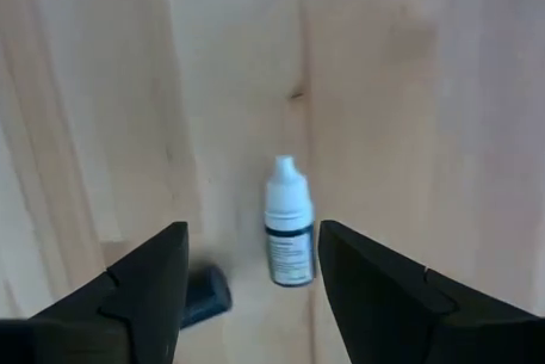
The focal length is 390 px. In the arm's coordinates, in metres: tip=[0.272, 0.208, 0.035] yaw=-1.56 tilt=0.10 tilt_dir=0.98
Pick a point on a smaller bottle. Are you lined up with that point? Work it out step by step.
Smaller bottle: at (290, 218)
Where the gripper would land: (264, 202)
Gap right in the picture ≈ 0.009 m
Gap up in the picture ≈ -0.004 m
Picture right, in the arm's axes = (cos(yaw), sin(yaw)) = (cos(-1.56), sin(-1.56)) = (0.011, -1.000)
Picture up, in the arm's axes = (-sin(yaw), cos(yaw)) = (1.000, 0.011)
Move = gap right · picture right + gap up · picture up = 0.009 · (0.011, -1.000) + (-0.004) · (1.000, 0.011) = (-0.004, -0.009) m
New position = tip + move = (0.272, 0.208) + (-0.004, -0.009) = (0.268, 0.199) m
Distance to move = √((-0.004)² + (-0.009)²) = 0.010 m
Lined up (within 0.02 m)? 0.010 < 0.02, so yes
